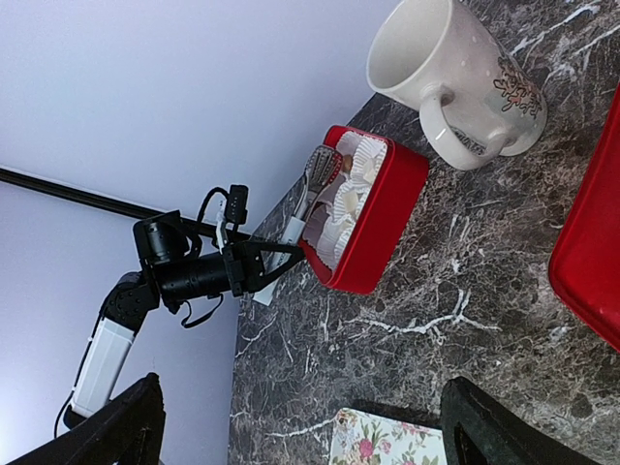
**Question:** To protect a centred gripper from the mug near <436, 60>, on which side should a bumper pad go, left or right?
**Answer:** right

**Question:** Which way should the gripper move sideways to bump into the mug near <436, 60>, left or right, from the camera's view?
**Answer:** right

